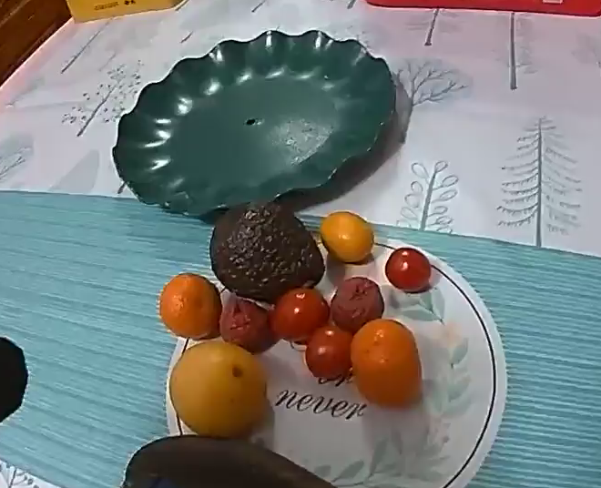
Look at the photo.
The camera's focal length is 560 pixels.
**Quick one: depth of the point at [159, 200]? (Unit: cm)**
40.6 cm

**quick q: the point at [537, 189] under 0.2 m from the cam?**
No

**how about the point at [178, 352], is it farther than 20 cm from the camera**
Yes

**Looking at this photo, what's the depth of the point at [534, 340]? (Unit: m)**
0.304 m

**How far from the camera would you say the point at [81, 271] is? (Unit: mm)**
407 mm

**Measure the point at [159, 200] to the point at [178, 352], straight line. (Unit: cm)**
12.0 cm

